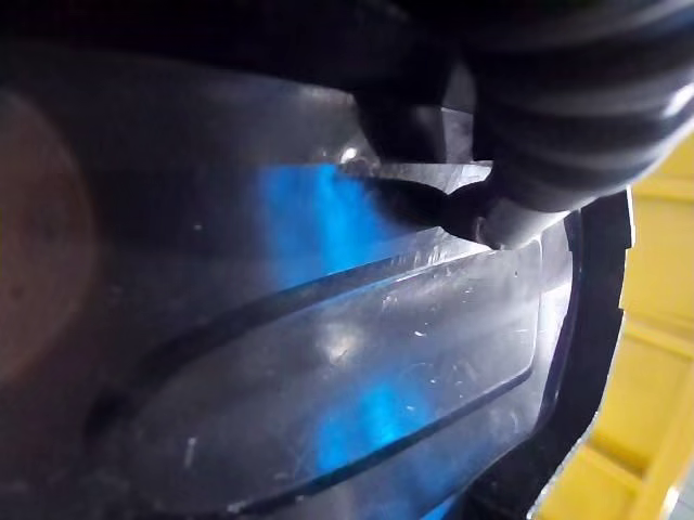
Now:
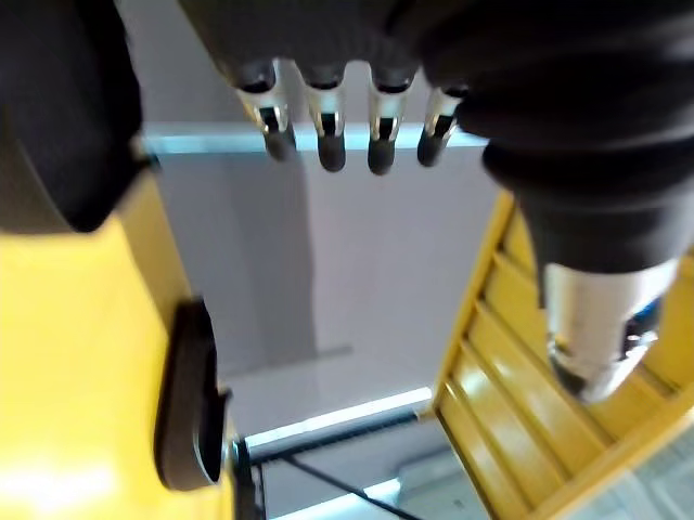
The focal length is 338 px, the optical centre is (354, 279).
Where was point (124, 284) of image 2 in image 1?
out of view
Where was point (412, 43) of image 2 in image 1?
on the gripper
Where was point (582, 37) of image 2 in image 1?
on the gripper
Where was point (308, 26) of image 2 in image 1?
on the gripper
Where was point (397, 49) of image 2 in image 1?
on the gripper
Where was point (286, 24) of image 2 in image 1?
on the gripper
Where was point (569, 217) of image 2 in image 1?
on the gripper
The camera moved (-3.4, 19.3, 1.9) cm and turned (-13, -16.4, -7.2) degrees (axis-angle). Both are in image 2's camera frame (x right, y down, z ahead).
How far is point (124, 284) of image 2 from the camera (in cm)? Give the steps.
Match in image 1: out of view, so can't triangulate
Estimated depth: about 30.2 cm
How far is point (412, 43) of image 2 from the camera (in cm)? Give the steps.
Match in image 1: it moves with the camera, so can't triangulate
Estimated depth: about 5.7 cm
